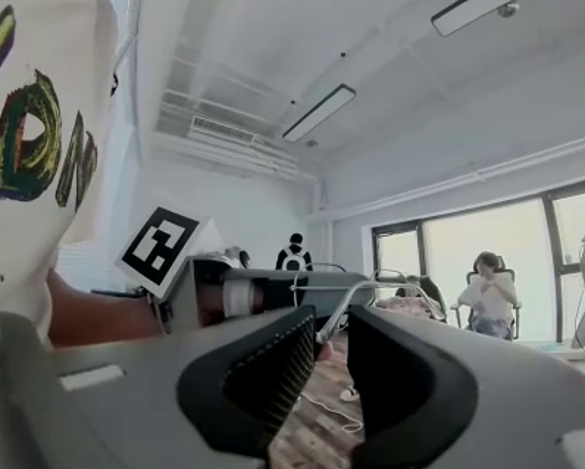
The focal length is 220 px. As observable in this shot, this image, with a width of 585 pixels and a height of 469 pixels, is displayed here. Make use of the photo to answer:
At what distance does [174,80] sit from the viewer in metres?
2.426

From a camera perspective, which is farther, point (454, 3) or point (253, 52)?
point (253, 52)

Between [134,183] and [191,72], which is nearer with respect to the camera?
[191,72]

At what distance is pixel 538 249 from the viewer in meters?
1.609

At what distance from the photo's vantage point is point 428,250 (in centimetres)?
286.2

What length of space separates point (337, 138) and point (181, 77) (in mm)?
2615

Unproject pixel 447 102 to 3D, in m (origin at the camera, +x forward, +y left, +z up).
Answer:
(2.166, -2.027, 1.739)

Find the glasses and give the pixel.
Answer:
(335, 319)

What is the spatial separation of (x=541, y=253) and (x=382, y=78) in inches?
112.97

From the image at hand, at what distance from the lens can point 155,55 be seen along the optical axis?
1.641 meters

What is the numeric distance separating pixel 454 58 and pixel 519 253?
8.078 feet

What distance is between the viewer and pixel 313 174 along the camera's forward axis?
4.327 meters

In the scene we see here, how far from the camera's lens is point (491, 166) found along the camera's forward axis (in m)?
1.677

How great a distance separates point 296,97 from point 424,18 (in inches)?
74.39

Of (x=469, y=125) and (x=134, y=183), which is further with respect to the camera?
(x=134, y=183)

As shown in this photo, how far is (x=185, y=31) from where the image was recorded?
1.711 meters

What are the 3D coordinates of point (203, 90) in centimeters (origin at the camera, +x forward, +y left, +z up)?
(265.7, 130.5, 191.2)

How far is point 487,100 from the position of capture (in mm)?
1740
